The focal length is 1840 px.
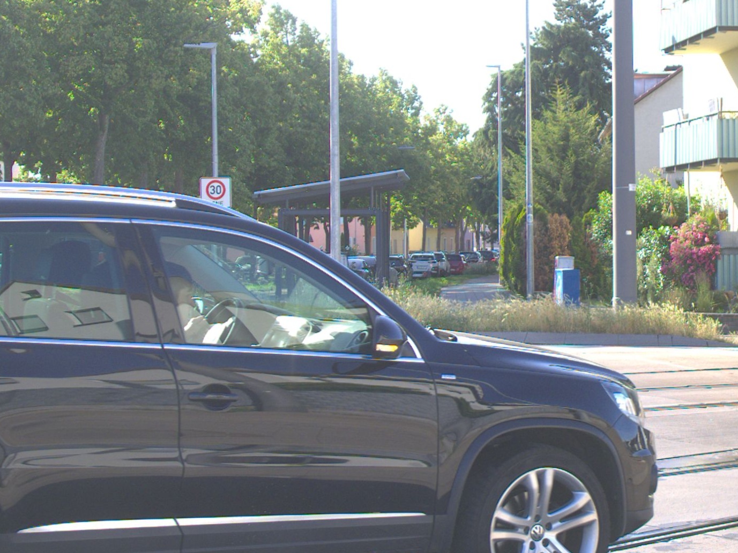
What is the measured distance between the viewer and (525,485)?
23.2ft

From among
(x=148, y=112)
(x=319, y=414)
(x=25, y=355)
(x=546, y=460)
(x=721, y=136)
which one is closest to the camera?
(x=25, y=355)

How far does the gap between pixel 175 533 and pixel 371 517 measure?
77 centimetres

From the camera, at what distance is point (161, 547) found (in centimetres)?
645

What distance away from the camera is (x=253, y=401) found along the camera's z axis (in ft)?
21.6

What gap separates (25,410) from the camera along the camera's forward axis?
6.19 metres

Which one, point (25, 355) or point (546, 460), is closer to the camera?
point (25, 355)

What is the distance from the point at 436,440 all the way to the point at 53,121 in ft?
151

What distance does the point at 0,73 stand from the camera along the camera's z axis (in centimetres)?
4691

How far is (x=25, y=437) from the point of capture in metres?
6.23

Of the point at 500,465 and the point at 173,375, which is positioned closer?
the point at 173,375

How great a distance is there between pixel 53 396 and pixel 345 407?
1.09 meters

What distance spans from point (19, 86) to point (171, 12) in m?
4.70

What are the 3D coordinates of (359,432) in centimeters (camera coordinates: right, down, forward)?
(-4, 57, 669)

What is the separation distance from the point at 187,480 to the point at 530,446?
59.4 inches

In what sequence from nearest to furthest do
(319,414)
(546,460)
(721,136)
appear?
(319,414), (546,460), (721,136)

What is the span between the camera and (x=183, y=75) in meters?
50.2

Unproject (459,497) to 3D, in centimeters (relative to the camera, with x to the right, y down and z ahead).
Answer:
(34, 83, 692)

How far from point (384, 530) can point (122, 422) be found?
110 centimetres

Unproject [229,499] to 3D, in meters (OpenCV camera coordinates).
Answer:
(-0.50, 0.79, 6.54)

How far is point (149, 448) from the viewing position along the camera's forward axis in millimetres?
6398

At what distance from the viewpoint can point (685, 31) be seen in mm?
41966

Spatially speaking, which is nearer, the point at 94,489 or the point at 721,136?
the point at 94,489
